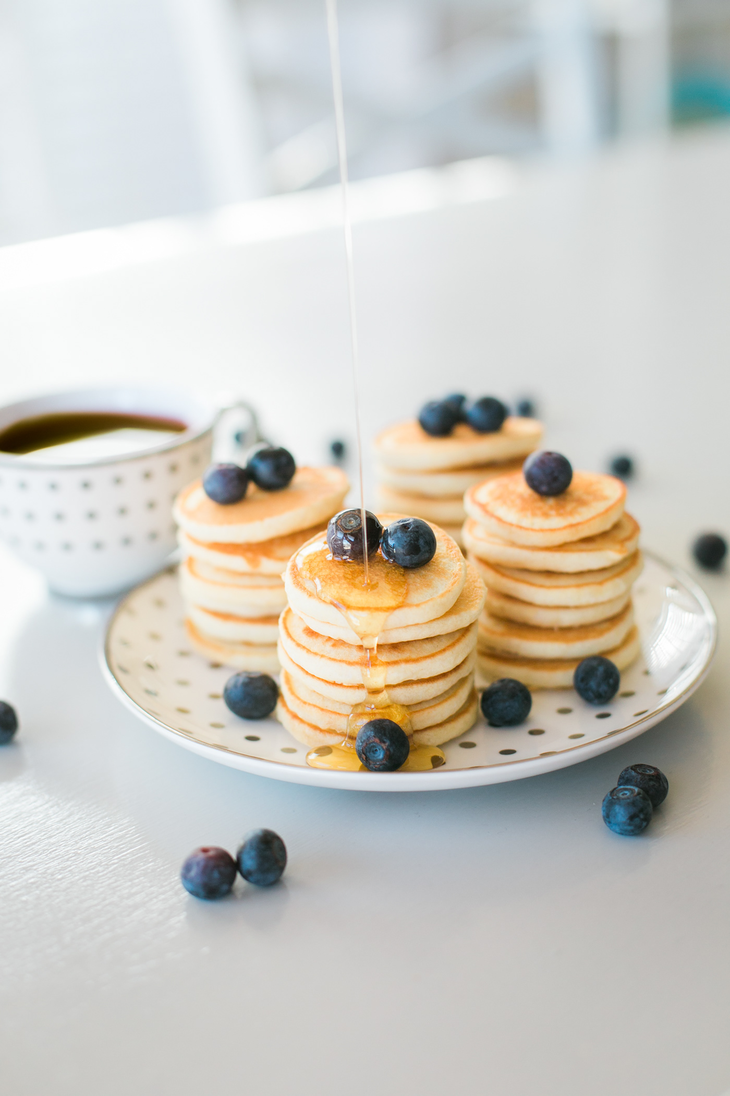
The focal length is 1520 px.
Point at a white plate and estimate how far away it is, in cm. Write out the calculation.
Location: (470, 757)
Edge pixels: (124, 699), (693, 691)
Size in the image = sqrt((693 - 124)**2 + (699 - 691)**2) = 569 px
True size ~ 17.8 cm
Depth = focal length * true size / size in the image = 1520 * 17.8 / 569 = 47.6 cm
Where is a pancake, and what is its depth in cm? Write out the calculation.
Location: (418, 738)
Edge pixels: (284, 727), (473, 725)
Size in the image = sqrt((473 - 284)**2 + (727 - 725)**2) = 189 px
True size ~ 5.7 cm
Depth = focal length * true size / size in the image = 1520 * 5.7 / 189 = 45.8 cm
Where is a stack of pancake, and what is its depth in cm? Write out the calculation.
Location: (402, 650)
Edge pixels: (281, 683), (476, 619)
Size in the image = sqrt((476 - 281)**2 + (683 - 619)**2) = 205 px
True size ~ 6.1 cm
Depth = focal length * true size / size in the image = 1520 * 6.1 / 205 = 45.2 cm
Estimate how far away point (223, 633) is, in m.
0.515
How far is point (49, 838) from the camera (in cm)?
43.5
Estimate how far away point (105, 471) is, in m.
0.543
